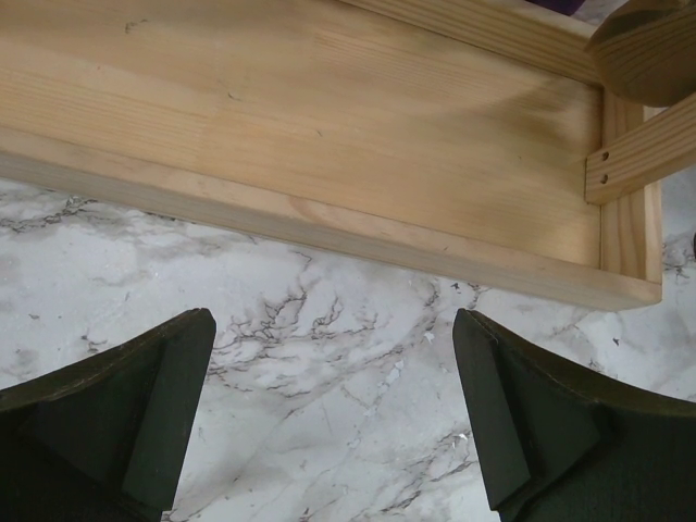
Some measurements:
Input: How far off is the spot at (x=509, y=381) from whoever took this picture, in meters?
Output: I'd say 0.100 meters.
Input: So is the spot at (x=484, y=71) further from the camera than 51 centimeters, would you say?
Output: No.
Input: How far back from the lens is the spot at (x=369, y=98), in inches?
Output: Estimated at 13.9 inches.
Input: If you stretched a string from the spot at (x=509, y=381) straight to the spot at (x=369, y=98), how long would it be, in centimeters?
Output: It comes to 30.4 centimeters.
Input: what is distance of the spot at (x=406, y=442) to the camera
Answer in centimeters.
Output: 30.5 centimeters or so.
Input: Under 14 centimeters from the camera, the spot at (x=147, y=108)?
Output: No.
